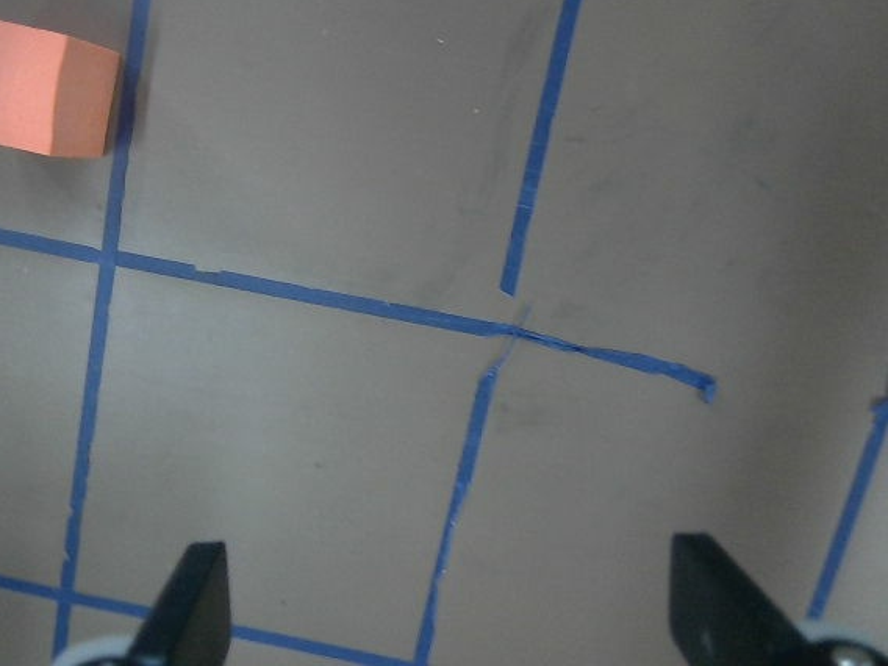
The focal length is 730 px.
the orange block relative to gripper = Left 19.9 centimetres, up 14.0 centimetres, forward 22.6 centimetres
